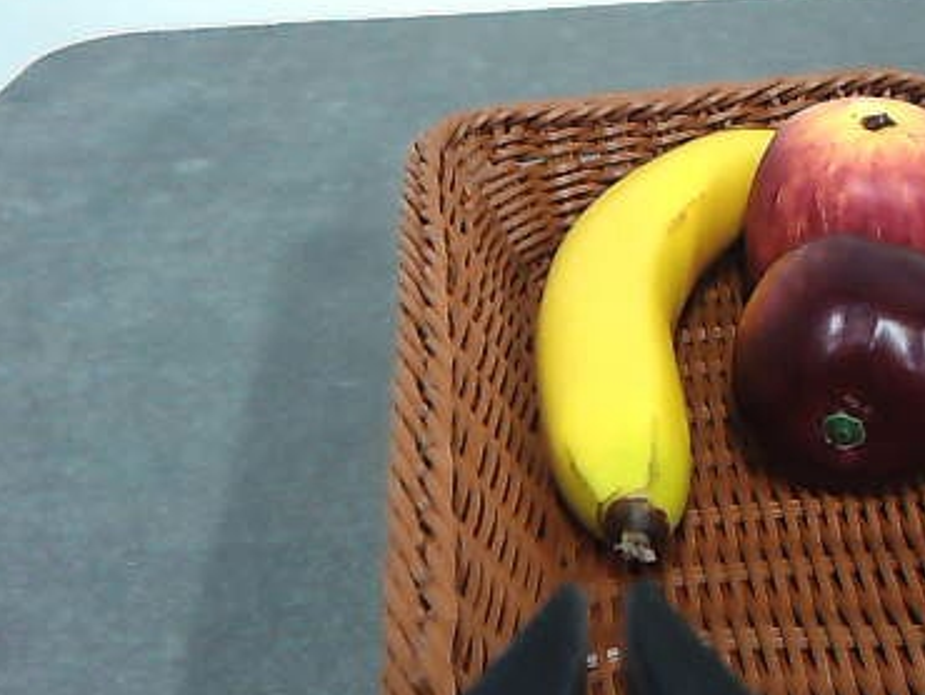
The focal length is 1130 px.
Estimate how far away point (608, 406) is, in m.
0.27
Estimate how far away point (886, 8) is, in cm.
67.2
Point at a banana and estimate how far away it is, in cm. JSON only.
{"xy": [628, 266], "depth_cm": 32.0}
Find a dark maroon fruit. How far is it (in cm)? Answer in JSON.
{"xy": [856, 353], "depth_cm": 27.0}
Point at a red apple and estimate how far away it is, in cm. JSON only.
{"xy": [878, 168], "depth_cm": 31.7}
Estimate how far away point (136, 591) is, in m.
0.29
